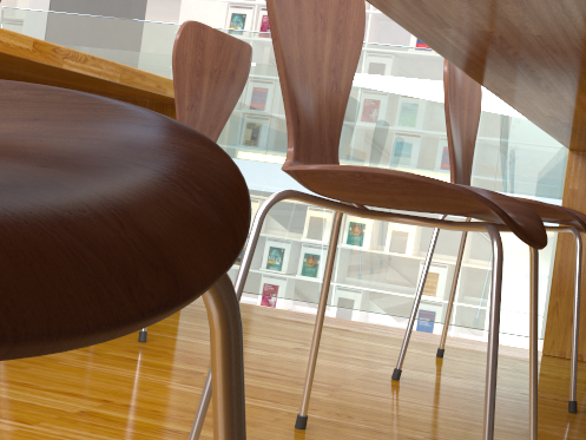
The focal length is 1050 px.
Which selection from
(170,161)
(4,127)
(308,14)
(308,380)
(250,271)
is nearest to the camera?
(170,161)

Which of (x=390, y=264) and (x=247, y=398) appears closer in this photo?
(x=247, y=398)

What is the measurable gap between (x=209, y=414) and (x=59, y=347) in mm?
1440

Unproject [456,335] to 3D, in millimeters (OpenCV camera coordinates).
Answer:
(1416, 997, 8983)

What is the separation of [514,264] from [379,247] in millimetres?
387

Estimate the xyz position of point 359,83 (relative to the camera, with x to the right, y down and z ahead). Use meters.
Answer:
(0.19, -0.39, 3.00)

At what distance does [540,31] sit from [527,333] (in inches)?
76.6

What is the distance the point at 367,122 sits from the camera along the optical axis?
2991 millimetres

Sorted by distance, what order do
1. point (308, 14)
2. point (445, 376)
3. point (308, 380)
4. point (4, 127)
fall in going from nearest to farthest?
point (4, 127) → point (308, 14) → point (308, 380) → point (445, 376)

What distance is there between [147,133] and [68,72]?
6.87 ft

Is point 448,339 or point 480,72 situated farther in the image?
point 448,339

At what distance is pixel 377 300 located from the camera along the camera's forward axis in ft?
9.78

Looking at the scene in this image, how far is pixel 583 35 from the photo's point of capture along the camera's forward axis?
3.35ft

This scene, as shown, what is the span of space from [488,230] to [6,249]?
996 millimetres

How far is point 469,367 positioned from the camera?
2.43m

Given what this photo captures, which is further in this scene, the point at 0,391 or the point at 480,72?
the point at 0,391

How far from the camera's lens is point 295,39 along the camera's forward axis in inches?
52.3

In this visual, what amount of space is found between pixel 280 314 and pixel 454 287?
0.65m

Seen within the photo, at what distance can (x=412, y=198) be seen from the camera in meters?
1.20

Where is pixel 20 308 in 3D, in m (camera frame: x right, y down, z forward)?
(-0.06, 0.02, 0.22)

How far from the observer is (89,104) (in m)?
0.44

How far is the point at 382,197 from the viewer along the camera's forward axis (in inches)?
47.6

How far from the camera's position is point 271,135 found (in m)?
3.07
